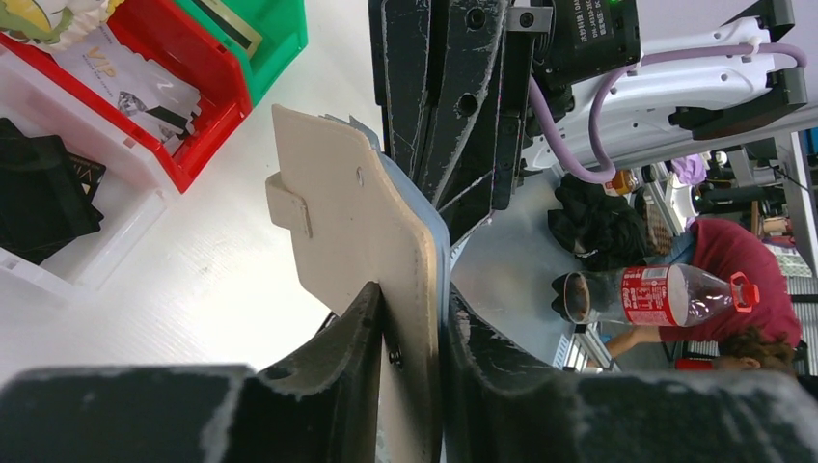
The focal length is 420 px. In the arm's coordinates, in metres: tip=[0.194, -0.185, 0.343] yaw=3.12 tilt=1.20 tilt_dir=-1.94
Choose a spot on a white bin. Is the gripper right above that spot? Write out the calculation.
White bin: at (137, 192)
Where the gripper would land: (343, 290)
Error right in the image ≈ -0.048 m
Error up in the image ≈ 0.099 m
Image right, in the arm's axes = (cos(yaw), sin(yaw)) = (cos(3.12), sin(3.12)) = (-1.000, 0.022)
Image up, in the arm's axes = (-sin(yaw), cos(yaw)) = (-0.022, -1.000)
Move = error right × image right + error up × image up = -0.048 × (-1.000, 0.022) + 0.099 × (-0.022, -1.000) = (0.046, -0.100) m
Target = tip + move = (0.194, -0.185) + (0.046, -0.100) = (0.240, -0.285) m
Length of the move = √(0.046² + (-0.100)²) = 0.110 m
Lined up (within 0.02 m)? 0.110 ≥ 0.02, so no
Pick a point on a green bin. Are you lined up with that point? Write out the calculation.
Green bin: at (277, 31)
Where the gripper would land: (343, 290)
Error right in the image ≈ 0.065 m (as if seen from straight overhead; perspective puts the point's pixel left of the landing spot)
Error up in the image ≈ 0.309 m
Image right, in the arm's axes = (cos(yaw), sin(yaw)) = (cos(3.12), sin(3.12)) = (-1.000, 0.022)
Image up, in the arm's axes = (-sin(yaw), cos(yaw)) = (-0.022, -1.000)
Move = error right × image right + error up × image up = 0.065 × (-1.000, 0.022) + 0.309 × (-0.022, -1.000) = (-0.072, -0.308) m
Target = tip + move = (0.194, -0.185) + (-0.072, -0.308) = (0.122, -0.493) m
Length of the move = √((-0.072)² + (-0.308)²) = 0.316 m
Lined up (within 0.02 m)? 0.316 ≥ 0.02, so no
